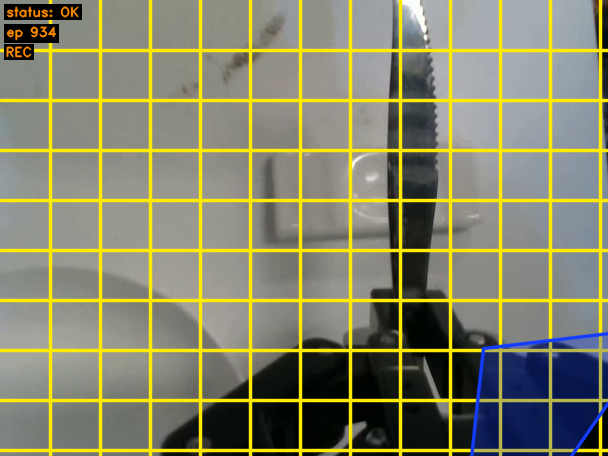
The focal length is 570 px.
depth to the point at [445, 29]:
29.3 centimeters.
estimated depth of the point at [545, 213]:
29.4 centimeters.
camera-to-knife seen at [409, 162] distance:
17.2 centimeters.
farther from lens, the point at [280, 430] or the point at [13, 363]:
The point at [13, 363].
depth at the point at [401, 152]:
17.2 centimeters.
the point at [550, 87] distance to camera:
29.8 centimeters.
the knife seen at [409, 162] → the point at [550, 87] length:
16.6 centimeters.
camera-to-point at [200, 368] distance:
26.3 centimeters.
